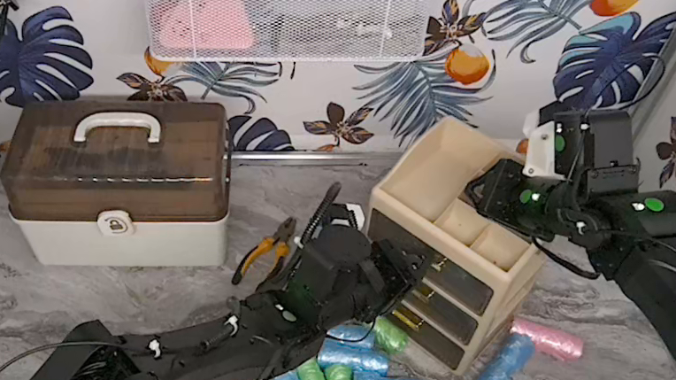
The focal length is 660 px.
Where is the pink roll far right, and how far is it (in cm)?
(555, 343), 96.7 cm
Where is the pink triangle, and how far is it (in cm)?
(213, 20), 91.0 cm
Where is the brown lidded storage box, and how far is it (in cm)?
(80, 188), 97.5 cm
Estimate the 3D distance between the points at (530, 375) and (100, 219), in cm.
66.7
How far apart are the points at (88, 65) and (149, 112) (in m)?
0.212
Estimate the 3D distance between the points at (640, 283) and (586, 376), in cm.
48.7
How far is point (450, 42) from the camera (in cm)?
110.1
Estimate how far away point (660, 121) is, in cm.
113.3
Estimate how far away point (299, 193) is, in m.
1.188
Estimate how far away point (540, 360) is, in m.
0.969
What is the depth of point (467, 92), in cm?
117.9
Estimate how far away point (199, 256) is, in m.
1.080
